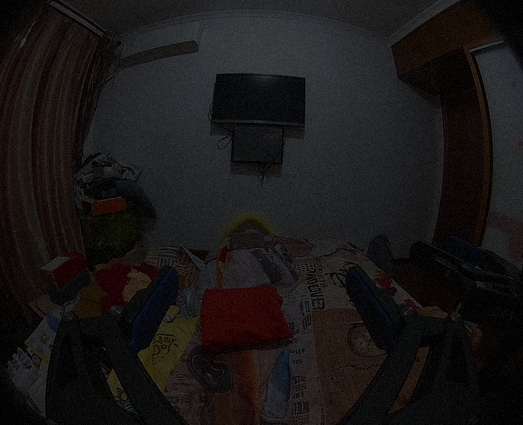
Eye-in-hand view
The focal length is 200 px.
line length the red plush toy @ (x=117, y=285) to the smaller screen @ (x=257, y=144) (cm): 129
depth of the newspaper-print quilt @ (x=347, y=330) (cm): 42
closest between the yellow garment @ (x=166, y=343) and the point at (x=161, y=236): yellow garment @ (x=166, y=343)
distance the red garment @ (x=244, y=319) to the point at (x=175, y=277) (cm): 44
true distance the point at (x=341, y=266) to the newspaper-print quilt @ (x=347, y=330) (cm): 37
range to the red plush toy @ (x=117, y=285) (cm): 47
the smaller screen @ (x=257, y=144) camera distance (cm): 145
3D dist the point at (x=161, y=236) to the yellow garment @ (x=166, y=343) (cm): 149
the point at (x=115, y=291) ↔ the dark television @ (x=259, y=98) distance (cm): 150
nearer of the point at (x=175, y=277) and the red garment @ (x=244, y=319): point at (x=175, y=277)
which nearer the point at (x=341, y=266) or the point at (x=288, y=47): point at (x=341, y=266)
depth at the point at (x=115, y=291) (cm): 45
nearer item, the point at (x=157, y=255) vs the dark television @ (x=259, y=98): point at (x=157, y=255)
